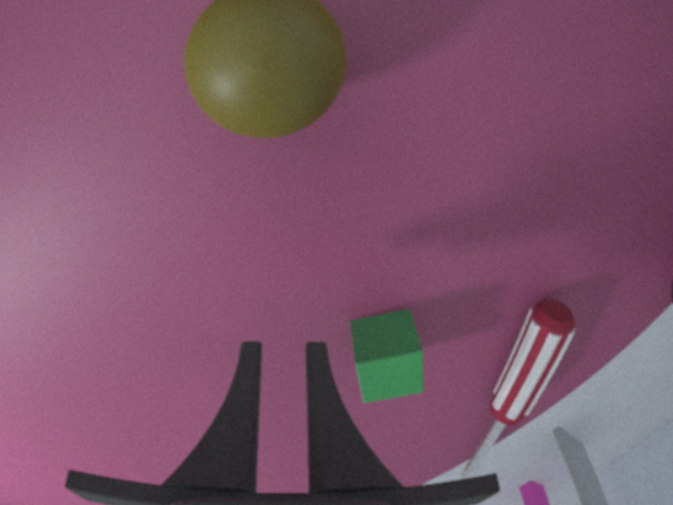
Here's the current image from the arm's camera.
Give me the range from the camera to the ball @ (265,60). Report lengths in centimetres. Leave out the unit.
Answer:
7.6
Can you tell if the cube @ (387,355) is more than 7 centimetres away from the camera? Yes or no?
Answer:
Yes
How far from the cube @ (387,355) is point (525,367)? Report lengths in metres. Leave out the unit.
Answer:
0.077
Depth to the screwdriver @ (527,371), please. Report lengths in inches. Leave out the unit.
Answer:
6.7
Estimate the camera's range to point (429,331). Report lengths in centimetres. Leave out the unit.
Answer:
17.7
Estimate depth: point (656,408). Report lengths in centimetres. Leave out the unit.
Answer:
155.3
